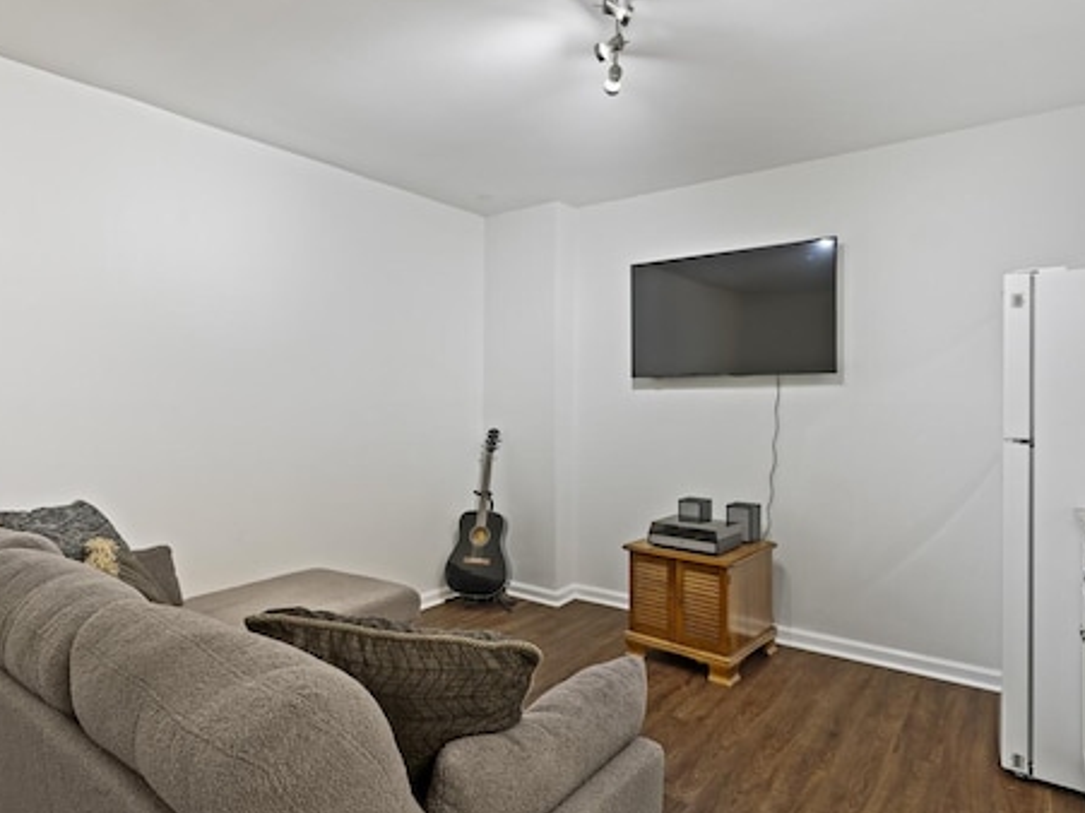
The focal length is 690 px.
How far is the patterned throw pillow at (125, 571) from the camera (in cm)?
215.8
